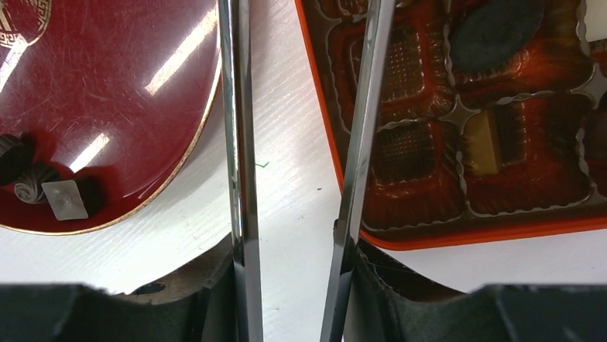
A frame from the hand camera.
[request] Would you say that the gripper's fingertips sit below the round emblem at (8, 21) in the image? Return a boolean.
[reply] true
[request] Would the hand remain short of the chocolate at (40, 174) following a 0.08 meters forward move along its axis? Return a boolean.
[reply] false
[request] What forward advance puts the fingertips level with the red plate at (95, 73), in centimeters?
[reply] ~9.6 centimeters
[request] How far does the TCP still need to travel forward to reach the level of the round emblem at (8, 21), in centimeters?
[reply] ~11.8 centimeters
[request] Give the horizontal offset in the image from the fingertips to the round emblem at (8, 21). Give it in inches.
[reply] left 6.7 inches
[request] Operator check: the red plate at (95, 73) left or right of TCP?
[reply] left
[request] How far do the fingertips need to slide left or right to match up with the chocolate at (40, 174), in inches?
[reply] left 6.7 inches
